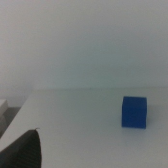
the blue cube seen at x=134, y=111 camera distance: 44.8 cm
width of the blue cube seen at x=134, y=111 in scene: 5.1 cm
